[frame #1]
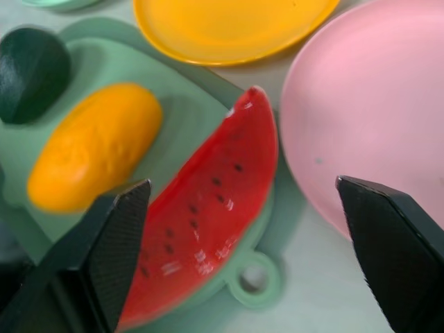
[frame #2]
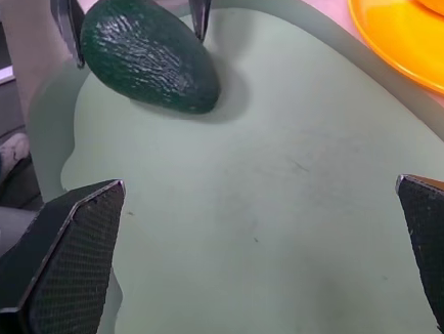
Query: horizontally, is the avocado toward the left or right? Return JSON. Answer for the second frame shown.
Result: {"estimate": "left"}
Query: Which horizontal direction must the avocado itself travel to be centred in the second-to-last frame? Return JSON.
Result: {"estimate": "right"}
